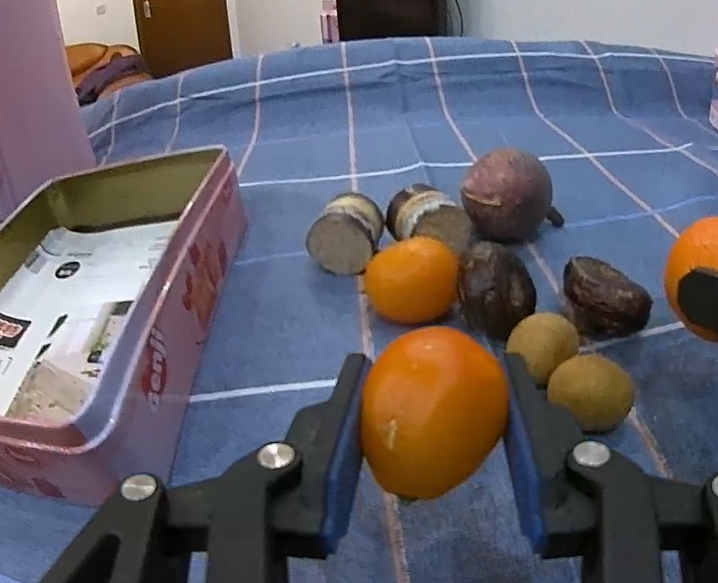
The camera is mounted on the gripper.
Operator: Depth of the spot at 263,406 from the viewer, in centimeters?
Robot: 16.8 cm
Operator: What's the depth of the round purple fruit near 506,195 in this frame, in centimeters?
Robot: 21.0 cm
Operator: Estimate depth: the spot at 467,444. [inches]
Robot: 3.6 in
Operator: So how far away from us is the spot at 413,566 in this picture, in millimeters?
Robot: 115 mm
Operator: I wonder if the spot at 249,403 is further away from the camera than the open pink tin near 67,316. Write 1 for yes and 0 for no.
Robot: 0
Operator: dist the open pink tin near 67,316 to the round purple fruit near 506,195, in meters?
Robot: 0.241 m
